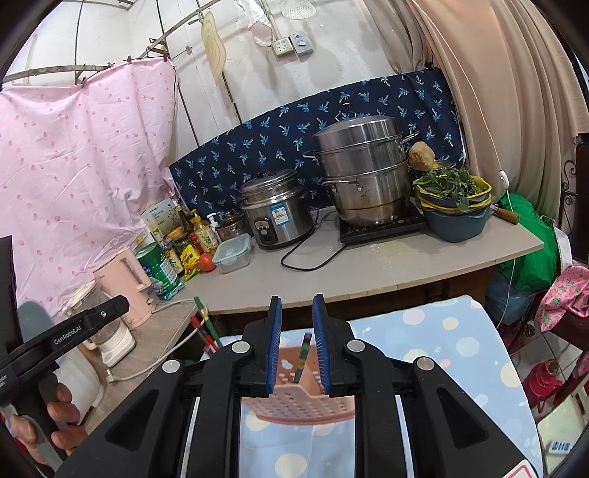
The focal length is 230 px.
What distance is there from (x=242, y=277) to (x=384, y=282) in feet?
1.534

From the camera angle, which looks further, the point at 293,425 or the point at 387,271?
the point at 387,271

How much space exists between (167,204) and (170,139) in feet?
1.273

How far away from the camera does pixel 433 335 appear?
35.7 cm

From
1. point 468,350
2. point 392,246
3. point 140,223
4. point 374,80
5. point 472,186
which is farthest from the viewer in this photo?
point 140,223

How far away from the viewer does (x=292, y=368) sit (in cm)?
31.3

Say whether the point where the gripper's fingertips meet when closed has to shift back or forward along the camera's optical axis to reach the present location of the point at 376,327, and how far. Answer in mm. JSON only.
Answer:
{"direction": "forward", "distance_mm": 305}

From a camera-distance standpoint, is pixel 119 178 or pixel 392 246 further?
pixel 119 178

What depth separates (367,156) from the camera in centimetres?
56.5

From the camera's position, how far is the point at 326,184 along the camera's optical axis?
0.693 m

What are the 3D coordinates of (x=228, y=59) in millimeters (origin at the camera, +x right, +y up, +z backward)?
(-350, 978, -845)

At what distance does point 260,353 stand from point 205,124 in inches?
50.64

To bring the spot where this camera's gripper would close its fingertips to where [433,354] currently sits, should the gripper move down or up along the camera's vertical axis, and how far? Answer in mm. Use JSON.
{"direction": "down", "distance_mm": 156}

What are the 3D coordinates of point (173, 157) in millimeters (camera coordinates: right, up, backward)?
(-710, 519, -1118)

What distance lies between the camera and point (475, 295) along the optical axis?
0.596 metres

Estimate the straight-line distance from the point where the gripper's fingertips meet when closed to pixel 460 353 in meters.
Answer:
0.367

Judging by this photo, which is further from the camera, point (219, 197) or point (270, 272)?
point (219, 197)

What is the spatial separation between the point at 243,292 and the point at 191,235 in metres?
0.505

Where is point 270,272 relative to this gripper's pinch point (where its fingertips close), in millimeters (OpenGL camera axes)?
(-85, -45, -602)

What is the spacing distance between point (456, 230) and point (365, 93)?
67.0 cm

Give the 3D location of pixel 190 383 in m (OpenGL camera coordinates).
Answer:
(-0.036, -0.047, -0.062)

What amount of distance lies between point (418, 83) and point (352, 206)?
661mm

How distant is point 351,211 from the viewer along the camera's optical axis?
681mm

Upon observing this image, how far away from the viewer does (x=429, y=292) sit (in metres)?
0.633

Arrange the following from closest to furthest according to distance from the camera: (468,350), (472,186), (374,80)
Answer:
(468,350) → (472,186) → (374,80)

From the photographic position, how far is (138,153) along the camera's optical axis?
836 millimetres

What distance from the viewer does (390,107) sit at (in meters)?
0.780
